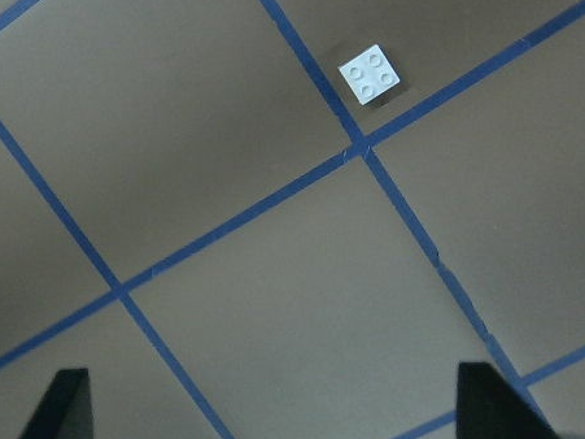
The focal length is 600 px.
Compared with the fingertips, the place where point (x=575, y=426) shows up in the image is lower.
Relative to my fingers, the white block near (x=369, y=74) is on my right.
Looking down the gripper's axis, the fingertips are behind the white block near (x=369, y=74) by 0.284 meters.
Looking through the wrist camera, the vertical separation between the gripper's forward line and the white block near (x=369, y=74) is 0.090 meters up.
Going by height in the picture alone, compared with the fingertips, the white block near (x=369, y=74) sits higher.
